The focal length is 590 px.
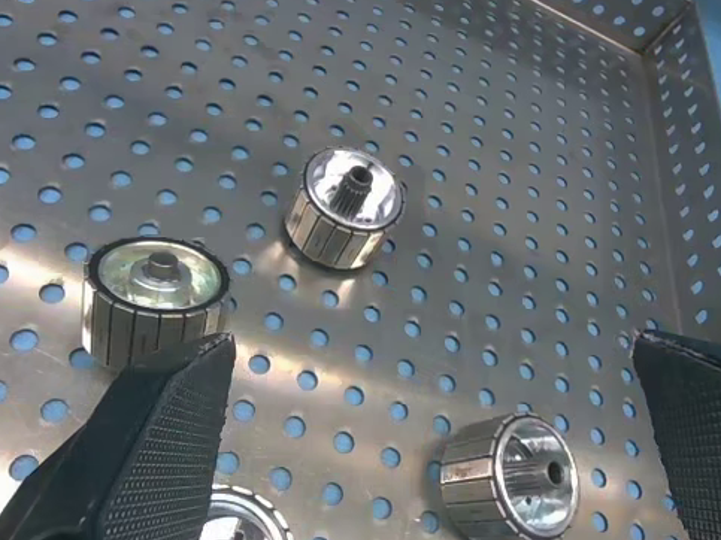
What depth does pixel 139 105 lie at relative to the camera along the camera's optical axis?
0.840ft

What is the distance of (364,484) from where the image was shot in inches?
8.26

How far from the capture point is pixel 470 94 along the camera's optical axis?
0.353 meters

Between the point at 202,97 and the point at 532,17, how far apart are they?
0.272 metres

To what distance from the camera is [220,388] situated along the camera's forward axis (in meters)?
0.097

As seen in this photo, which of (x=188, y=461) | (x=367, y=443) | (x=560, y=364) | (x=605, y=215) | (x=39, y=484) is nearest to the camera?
(x=39, y=484)

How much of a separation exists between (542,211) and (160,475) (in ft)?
0.937

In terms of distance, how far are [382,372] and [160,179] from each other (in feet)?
0.391

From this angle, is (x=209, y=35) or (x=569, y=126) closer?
(x=209, y=35)

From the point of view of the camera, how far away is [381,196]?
9.02 inches

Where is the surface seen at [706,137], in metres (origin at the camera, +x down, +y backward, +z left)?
(-0.082, -0.364, -0.215)

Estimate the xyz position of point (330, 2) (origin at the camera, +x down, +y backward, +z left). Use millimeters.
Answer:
(-157, -347, 18)

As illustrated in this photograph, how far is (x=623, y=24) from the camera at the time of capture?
0.446 m

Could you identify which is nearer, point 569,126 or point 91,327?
point 91,327

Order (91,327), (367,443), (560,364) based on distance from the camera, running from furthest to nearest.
1. (560,364)
2. (367,443)
3. (91,327)

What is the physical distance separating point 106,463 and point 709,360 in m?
0.079

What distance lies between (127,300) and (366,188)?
0.098 metres

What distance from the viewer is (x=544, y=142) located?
356mm

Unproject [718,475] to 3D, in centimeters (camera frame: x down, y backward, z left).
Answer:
(2.8, -7.7, -4.8)

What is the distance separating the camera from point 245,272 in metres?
0.236

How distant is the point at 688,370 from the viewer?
0.281 feet

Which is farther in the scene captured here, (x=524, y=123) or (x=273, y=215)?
(x=524, y=123)

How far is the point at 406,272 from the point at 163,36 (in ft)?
0.530
